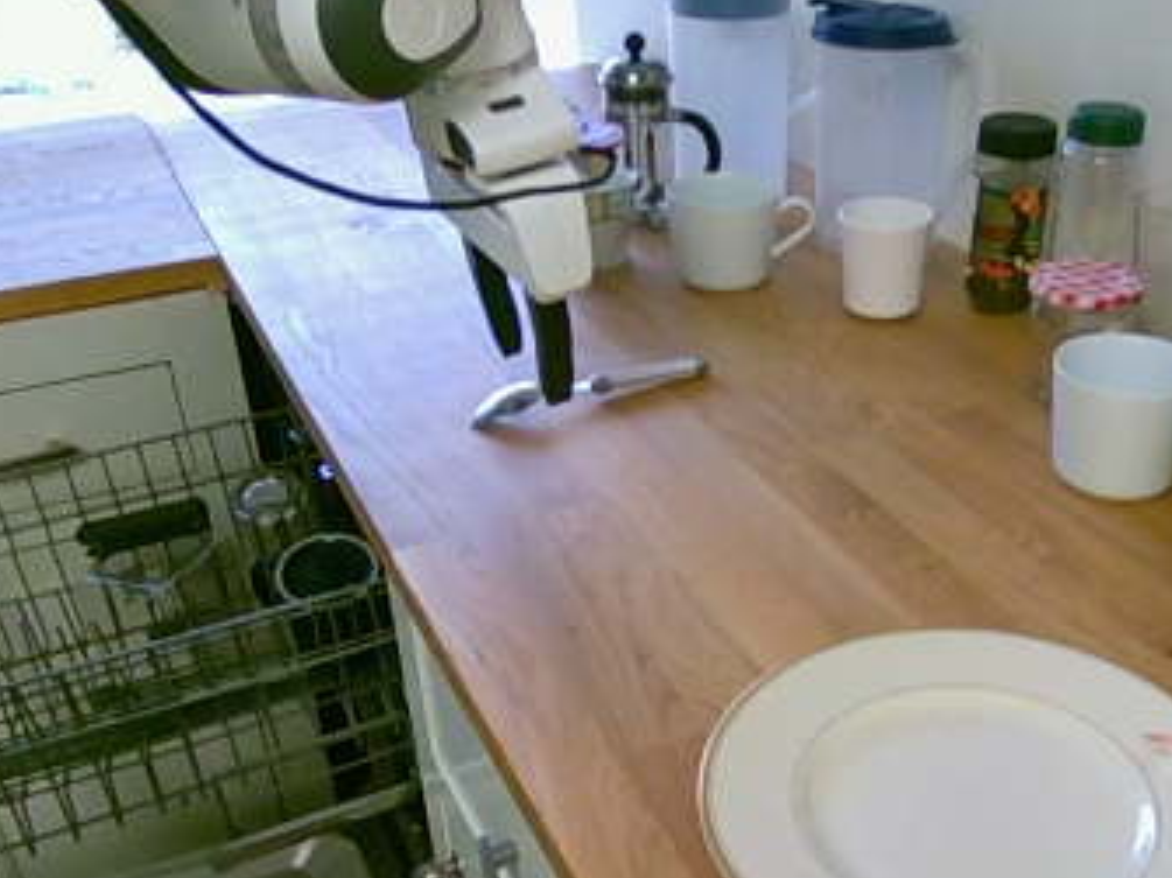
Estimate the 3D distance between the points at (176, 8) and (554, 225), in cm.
22.2
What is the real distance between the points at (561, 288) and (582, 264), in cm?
1.9
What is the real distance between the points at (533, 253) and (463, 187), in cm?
11.4
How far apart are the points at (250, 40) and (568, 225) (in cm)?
19.1
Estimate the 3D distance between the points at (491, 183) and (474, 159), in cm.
1.8
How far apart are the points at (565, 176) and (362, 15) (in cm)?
14.8
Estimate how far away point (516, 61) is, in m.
0.779
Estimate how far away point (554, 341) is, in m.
0.867
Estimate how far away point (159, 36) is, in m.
0.718
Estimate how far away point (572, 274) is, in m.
0.799
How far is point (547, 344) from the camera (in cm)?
86.6
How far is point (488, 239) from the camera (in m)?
0.849
